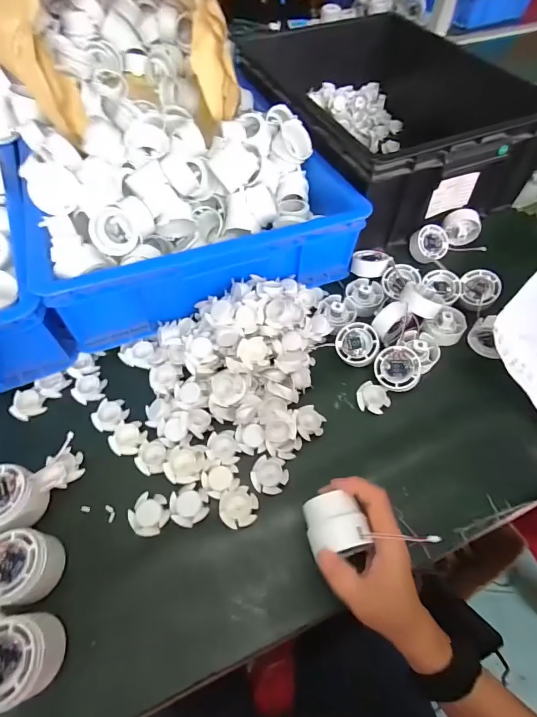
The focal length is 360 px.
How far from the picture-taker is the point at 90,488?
1.330ft

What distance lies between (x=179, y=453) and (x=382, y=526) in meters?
0.22

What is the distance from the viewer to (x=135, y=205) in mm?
430

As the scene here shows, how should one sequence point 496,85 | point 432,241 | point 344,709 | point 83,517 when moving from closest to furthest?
point 83,517
point 344,709
point 432,241
point 496,85

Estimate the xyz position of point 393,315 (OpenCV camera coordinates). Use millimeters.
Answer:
(162, -56, 470)

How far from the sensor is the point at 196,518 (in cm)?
38.1

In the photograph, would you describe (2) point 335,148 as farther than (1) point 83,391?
Yes

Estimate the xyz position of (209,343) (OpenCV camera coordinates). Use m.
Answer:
(-0.073, -0.018, 0.447)

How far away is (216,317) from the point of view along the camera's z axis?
438 millimetres

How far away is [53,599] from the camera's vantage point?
345 millimetres

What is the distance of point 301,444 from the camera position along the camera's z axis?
42.2cm

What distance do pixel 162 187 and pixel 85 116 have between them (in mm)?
170

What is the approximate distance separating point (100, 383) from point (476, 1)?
1.52 m

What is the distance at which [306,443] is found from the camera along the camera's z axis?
0.43 metres

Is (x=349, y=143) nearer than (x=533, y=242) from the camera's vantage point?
Yes

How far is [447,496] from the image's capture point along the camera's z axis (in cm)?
50.4

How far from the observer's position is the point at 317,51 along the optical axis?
812 mm

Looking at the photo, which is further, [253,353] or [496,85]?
[496,85]

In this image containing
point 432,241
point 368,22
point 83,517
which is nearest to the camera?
point 83,517

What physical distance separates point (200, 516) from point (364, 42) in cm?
95.5

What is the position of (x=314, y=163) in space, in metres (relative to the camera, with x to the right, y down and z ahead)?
(0.069, -0.291, 0.543)

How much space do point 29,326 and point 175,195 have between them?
0.23 meters

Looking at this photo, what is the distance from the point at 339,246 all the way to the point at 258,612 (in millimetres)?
448
